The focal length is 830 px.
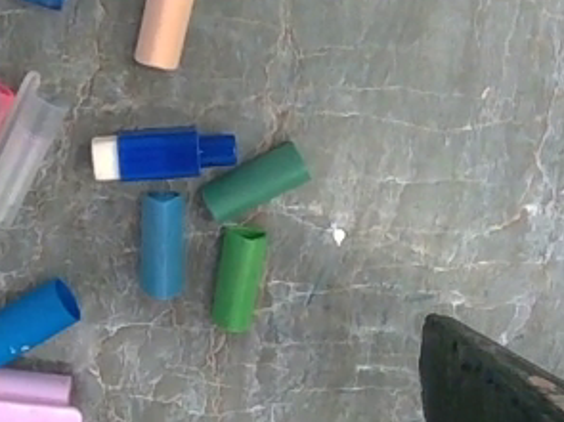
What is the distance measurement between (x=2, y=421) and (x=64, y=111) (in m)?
0.094

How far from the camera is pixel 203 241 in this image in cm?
24.7

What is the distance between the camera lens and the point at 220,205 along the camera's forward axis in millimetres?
235

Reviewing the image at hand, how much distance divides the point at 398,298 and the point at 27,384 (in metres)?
0.117

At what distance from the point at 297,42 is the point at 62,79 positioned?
0.219 feet

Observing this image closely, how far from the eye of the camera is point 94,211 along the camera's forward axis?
0.789 feet

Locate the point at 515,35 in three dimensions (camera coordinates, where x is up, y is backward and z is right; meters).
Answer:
(0.049, -0.242, 0.064)

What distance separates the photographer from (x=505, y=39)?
0.242 meters

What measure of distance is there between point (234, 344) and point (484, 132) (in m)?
0.098

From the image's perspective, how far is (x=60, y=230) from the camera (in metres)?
0.241

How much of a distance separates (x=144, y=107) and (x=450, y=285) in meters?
0.108

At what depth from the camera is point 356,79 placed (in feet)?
0.787

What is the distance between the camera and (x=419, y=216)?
0.834 ft

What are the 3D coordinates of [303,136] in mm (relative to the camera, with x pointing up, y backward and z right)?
(21, -243, 5)

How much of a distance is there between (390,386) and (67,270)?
0.109 m

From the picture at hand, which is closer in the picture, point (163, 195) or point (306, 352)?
point (163, 195)

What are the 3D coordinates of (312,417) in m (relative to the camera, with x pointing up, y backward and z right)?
(-0.067, -0.269, 0.009)

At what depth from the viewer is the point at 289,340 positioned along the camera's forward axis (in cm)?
26.0

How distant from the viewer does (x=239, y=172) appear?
9.35 inches
